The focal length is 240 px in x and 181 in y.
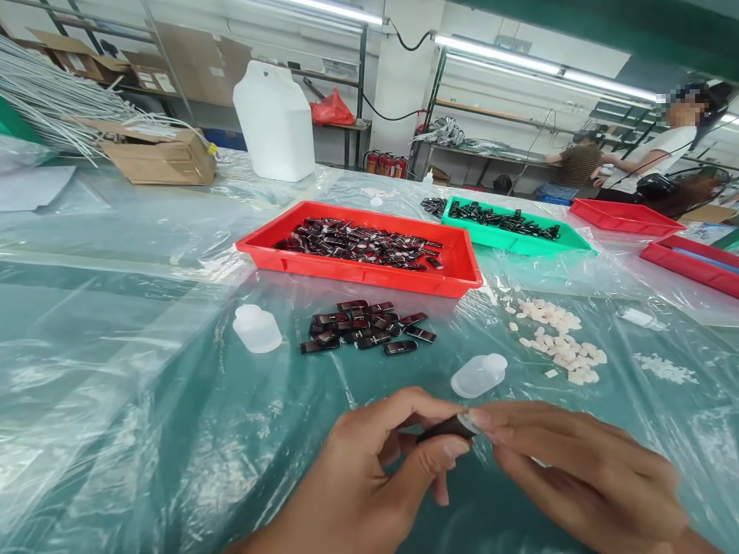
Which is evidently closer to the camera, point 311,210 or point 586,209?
point 311,210

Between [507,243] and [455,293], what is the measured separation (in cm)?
27.2

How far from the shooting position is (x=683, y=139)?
91.2 centimetres

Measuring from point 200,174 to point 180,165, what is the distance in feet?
0.127

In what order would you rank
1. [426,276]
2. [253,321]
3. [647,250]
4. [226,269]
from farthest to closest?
[647,250] → [226,269] → [426,276] → [253,321]

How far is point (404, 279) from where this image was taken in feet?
1.219

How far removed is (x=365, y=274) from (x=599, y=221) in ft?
3.204

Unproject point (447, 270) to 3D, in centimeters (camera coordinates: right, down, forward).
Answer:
(15.4, -1.8, 45.0)

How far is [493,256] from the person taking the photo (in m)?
0.508

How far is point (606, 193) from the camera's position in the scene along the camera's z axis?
1.380 metres

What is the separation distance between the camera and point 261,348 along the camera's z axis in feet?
0.925

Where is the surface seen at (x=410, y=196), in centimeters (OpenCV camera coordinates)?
(14.1, -35.7, 78.8)

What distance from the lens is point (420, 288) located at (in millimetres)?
375

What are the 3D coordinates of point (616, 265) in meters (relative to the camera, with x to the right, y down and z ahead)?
(0.658, -0.043, 0.536)

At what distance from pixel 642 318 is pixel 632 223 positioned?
679 millimetres

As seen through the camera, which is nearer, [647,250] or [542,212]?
[647,250]

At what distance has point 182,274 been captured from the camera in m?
0.385

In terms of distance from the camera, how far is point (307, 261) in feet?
1.292

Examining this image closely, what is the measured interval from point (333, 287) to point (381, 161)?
2.927m

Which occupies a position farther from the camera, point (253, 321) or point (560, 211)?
point (560, 211)

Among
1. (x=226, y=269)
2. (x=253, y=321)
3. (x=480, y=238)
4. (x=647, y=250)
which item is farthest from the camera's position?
(x=647, y=250)

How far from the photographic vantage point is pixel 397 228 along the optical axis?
545 mm

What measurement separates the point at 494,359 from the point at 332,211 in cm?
48.6
